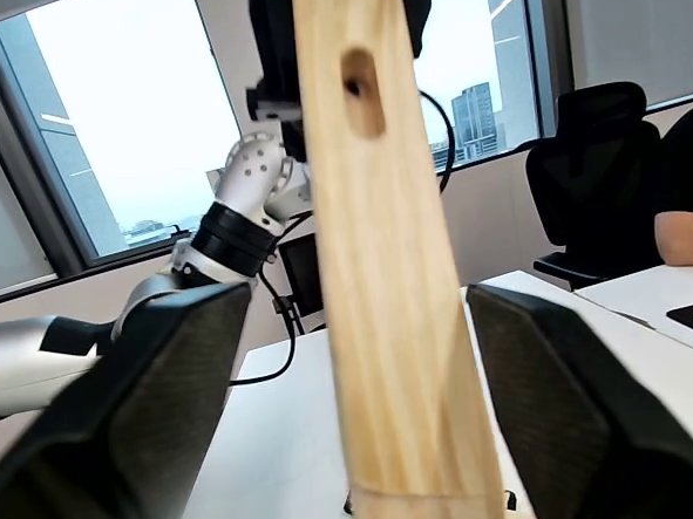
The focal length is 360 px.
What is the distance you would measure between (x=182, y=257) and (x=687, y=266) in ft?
2.888

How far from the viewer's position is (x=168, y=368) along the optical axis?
62mm

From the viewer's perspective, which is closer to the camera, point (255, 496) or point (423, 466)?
point (423, 466)

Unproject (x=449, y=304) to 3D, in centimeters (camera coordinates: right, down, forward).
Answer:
(2.5, 1.1, 8.6)

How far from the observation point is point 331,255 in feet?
0.297

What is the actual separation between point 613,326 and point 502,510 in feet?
2.033

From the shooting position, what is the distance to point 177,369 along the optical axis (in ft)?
0.212

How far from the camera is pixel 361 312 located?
0.282 ft

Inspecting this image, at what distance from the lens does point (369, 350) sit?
8.3 centimetres

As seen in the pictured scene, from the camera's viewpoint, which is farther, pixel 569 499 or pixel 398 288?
pixel 398 288

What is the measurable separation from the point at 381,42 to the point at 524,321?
0.275ft

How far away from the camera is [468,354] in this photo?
0.083m

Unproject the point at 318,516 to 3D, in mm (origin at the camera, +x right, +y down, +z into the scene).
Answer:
(-30, 273, 364)

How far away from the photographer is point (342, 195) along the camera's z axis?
0.094 metres

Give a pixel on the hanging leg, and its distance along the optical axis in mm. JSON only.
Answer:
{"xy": [376, 277], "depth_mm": 88}

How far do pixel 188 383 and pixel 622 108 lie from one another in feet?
4.634

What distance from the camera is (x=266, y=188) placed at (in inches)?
12.89

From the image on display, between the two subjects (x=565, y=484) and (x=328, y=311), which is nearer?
(x=565, y=484)
